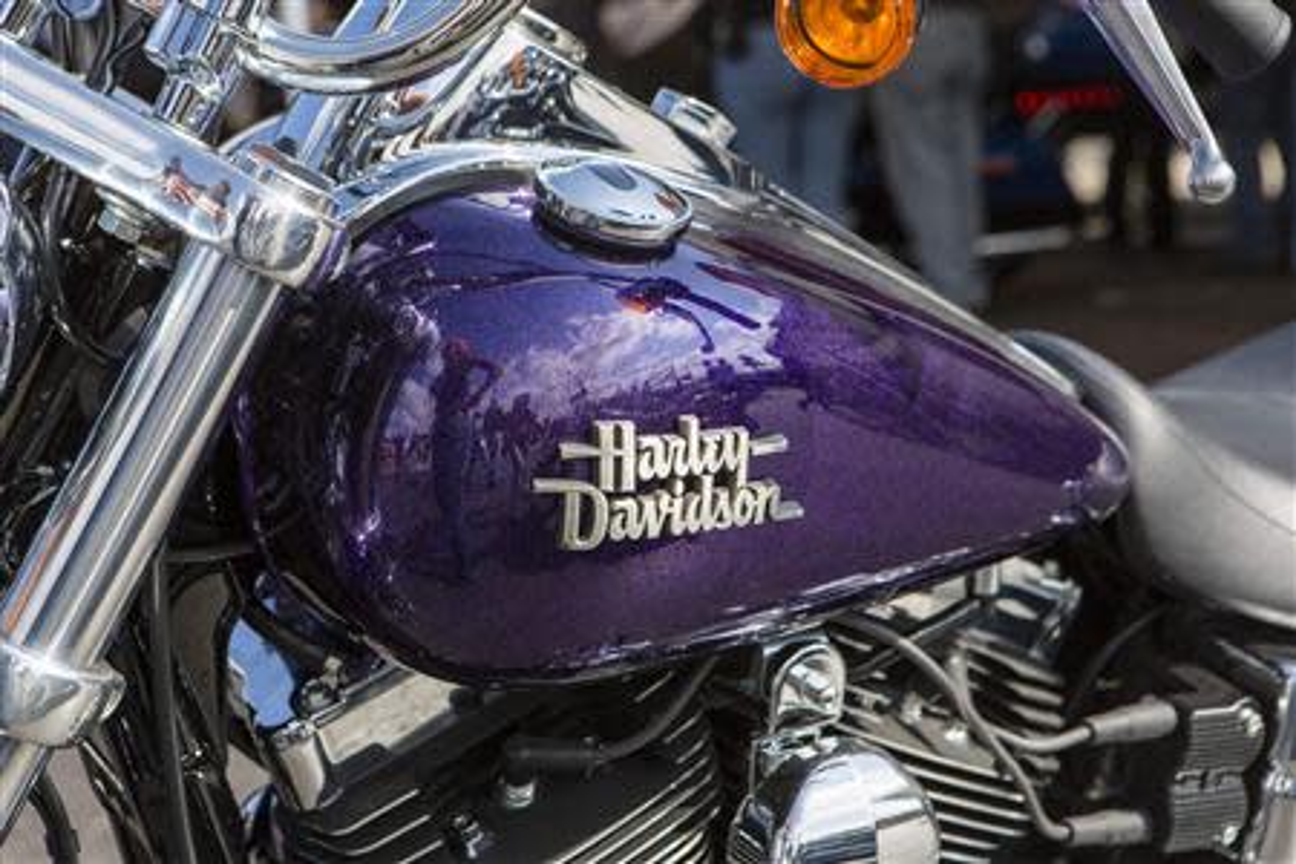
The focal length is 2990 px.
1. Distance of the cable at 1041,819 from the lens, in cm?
Approx. 209 cm.
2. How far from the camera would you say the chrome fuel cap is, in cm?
Approx. 174 cm.
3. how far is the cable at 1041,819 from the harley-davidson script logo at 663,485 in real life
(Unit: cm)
Approx. 49 cm.
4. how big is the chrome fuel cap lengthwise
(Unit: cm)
Approx. 9 cm.
